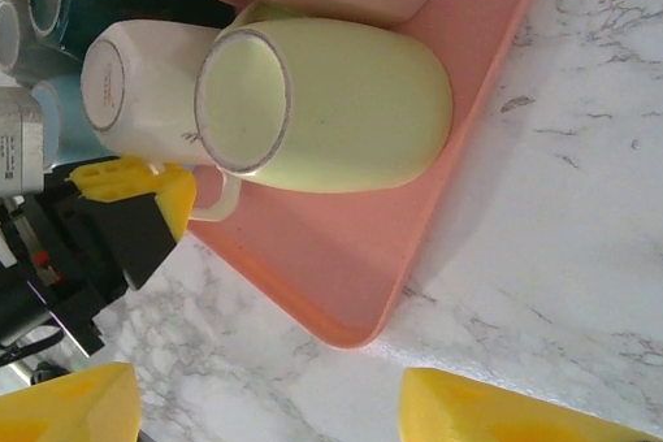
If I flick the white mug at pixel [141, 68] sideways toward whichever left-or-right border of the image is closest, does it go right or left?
left
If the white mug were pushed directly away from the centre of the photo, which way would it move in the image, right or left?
left
